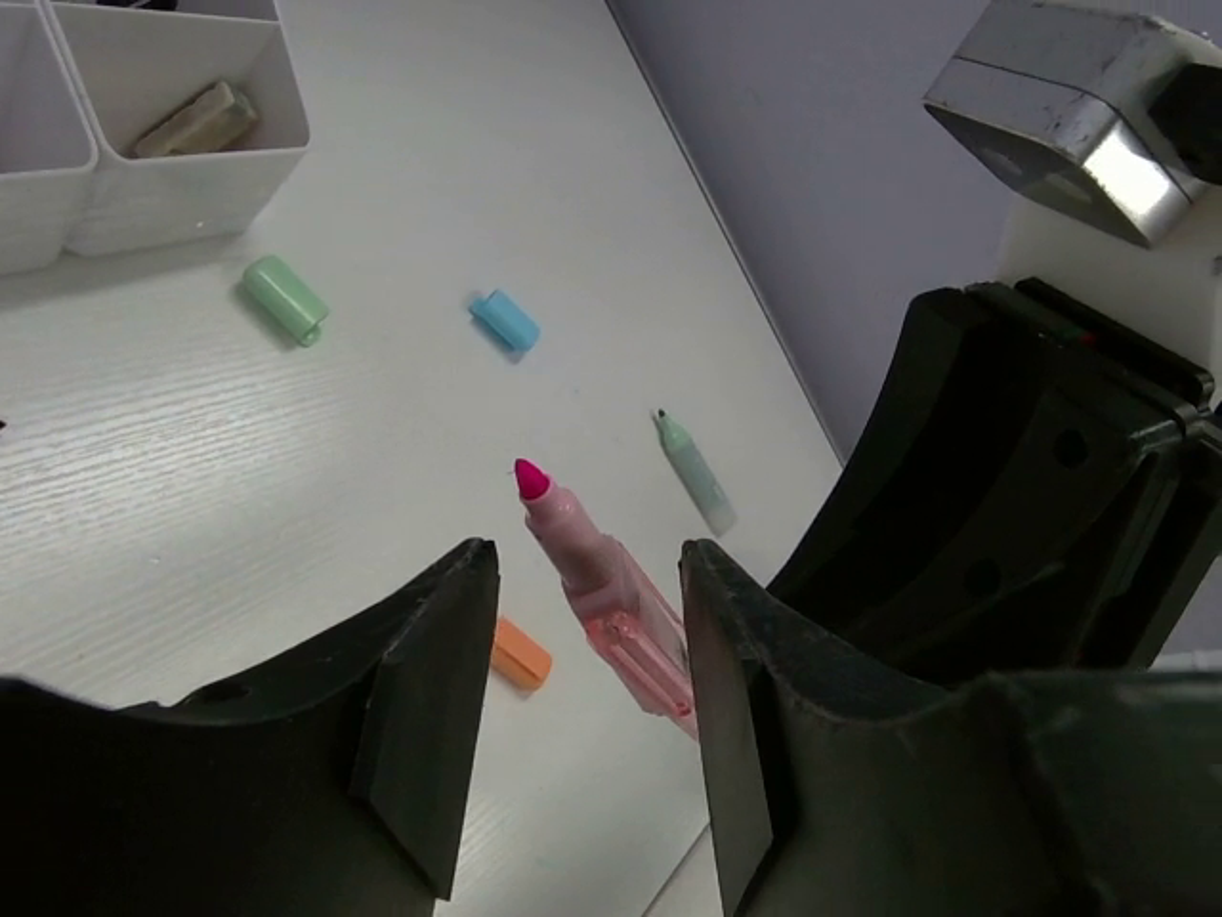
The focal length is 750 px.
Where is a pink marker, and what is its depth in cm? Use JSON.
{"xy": [621, 610], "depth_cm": 15.2}
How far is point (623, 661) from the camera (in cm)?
15.7
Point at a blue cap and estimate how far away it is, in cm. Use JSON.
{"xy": [499, 310], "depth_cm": 46.4}
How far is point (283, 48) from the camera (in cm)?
32.5
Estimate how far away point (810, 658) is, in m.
0.09
